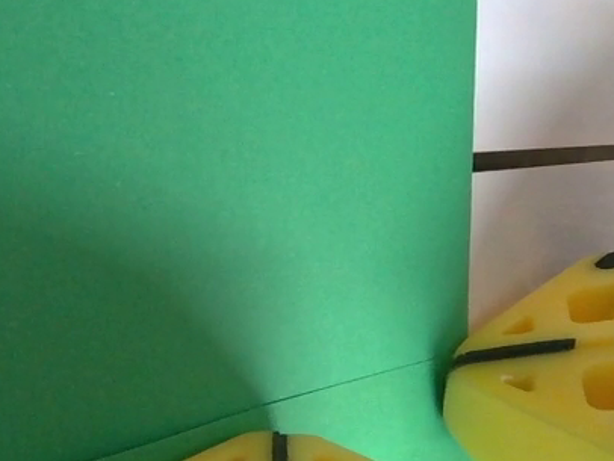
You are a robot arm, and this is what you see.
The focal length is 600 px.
(1) Of the two, the spot at pixel [262, 18] and the spot at pixel [549, 257], which is closest to the camera? Tell me briefly.
Solution: The spot at pixel [262, 18], I think.
(2) Compute the depth of the spot at pixel [282, 312] in camera coordinates. Use mm. Tell me briefly.
Solution: Approximately 94mm.
(3) For this image, is the camera closer to the spot at pixel [168, 306] or not, when compared with the spot at pixel [508, 369]?
Solution: Yes
